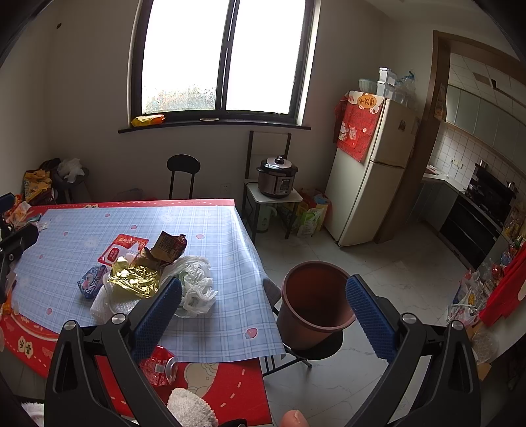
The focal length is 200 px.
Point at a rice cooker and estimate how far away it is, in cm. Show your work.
Position in the image: (278, 171)
Edges: (269, 196), (281, 155)
Span in pixels = sqrt((281 - 269)^2 + (196 - 155)^2) = 43 px
True span ≈ 32.1 cm
Distance = focal length * true span / span in pixels = 200 * 32.1 / 43 = 149.3 cm
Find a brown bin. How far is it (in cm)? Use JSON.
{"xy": [315, 309], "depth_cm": 70.9}
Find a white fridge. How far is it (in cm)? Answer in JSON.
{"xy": [360, 190], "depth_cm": 145.8}
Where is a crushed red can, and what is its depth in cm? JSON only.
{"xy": [159, 368], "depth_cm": 28.0}
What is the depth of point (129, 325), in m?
0.064
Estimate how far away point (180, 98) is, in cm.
129.2
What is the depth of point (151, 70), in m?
1.049
